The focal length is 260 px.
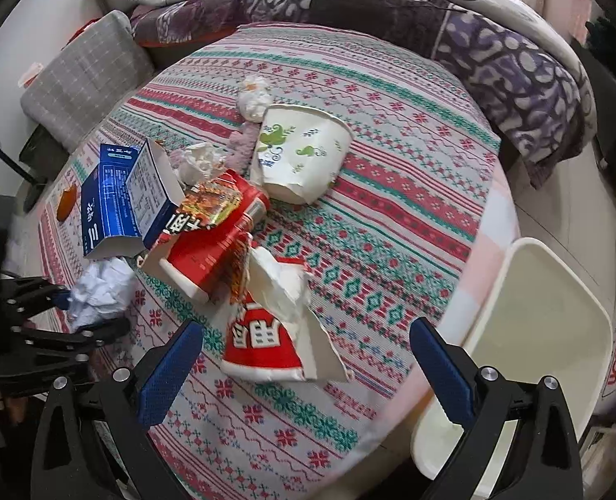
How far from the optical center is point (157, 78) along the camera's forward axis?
0.356 metres

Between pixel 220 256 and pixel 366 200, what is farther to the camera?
pixel 366 200

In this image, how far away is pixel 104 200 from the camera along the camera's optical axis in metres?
0.181

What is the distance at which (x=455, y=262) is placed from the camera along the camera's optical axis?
0.558 feet

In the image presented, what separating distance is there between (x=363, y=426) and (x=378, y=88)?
1.069 ft

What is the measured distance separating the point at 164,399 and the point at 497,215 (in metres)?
0.262

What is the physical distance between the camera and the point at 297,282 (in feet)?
0.466

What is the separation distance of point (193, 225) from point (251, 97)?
0.162m

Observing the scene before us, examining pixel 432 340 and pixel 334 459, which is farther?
pixel 334 459

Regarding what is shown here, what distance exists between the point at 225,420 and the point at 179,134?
31.1 centimetres

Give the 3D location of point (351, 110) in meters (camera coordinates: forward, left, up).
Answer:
(0.238, -0.045, 0.148)

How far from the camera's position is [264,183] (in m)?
0.177

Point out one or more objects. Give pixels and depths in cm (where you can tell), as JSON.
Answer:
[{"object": "torn red wrapper", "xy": [266, 340], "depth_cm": 11.9}, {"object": "blue carton", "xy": [117, 196], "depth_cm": 19.5}, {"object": "purple quilt", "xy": [390, 13]}, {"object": "grey cushion", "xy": [80, 79]}, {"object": "white paper cup", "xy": [299, 150], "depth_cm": 18.5}, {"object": "patterned round tablecloth", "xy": [390, 187], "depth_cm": 19.9}]

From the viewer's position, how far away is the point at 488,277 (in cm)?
16.4

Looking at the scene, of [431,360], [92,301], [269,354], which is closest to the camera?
[431,360]

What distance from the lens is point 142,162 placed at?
195 mm

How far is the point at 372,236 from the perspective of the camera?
18.6 centimetres

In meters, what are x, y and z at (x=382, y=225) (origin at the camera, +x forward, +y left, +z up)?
(0.189, -0.056, 0.019)
